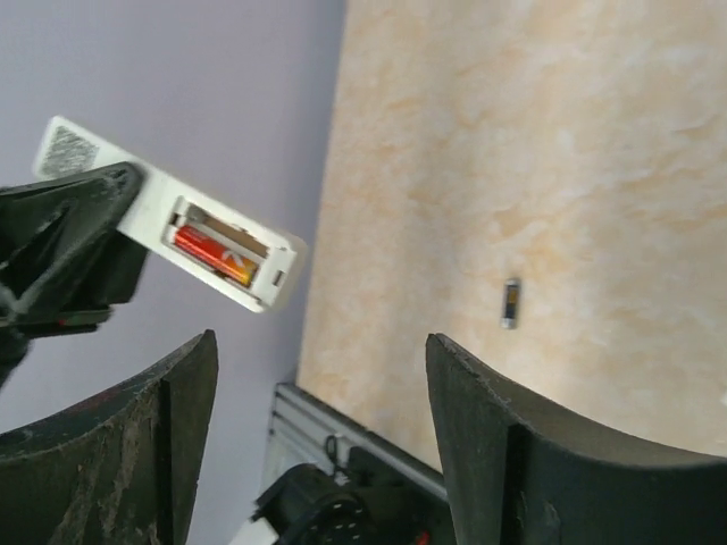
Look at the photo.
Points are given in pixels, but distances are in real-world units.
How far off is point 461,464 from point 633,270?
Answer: It comes to 29.5 centimeters.
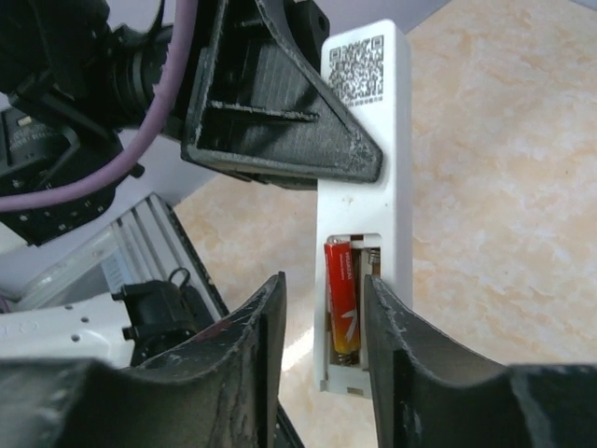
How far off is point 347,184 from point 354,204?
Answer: It comes to 0.9 centimeters.
